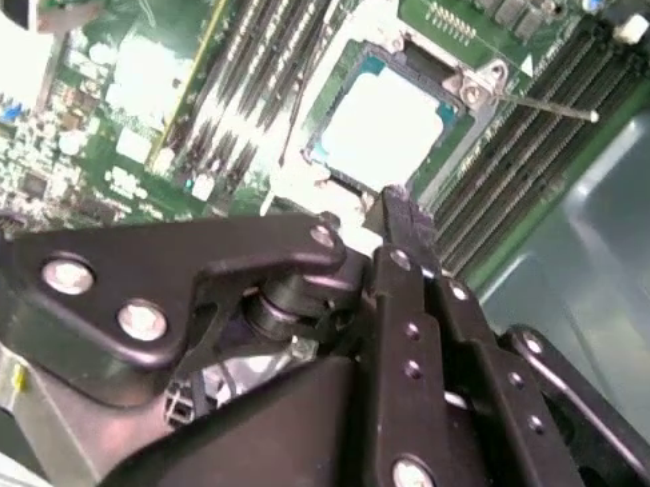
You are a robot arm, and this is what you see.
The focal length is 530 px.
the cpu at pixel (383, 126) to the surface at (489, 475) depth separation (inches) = 6
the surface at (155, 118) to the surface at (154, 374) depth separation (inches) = 7
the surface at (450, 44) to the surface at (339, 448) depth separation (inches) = 6
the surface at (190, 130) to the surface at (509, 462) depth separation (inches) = 7
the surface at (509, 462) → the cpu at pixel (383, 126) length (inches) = 7
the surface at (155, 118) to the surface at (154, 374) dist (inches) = 8
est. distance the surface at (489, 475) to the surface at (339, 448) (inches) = 1
